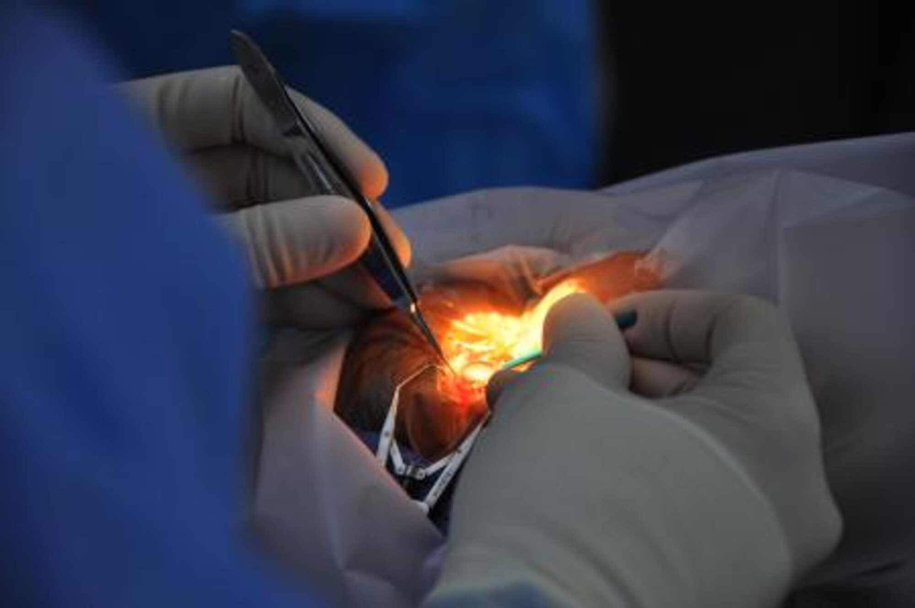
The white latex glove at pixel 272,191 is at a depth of 40.6 centimetres.
